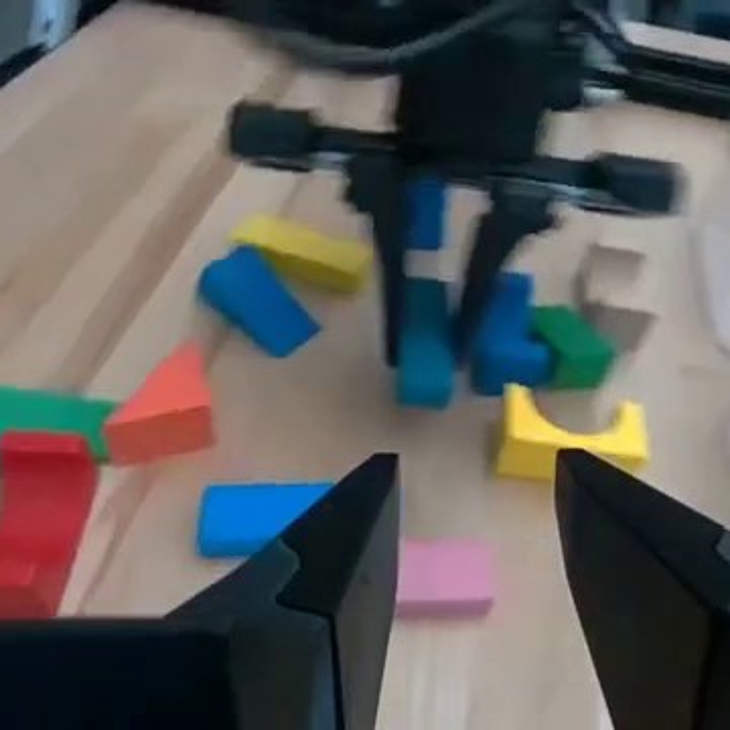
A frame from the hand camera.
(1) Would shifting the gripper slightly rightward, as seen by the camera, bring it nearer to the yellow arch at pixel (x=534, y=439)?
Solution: yes
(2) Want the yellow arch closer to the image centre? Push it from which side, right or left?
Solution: right
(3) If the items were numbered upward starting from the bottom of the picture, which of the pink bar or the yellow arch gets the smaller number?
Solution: the pink bar
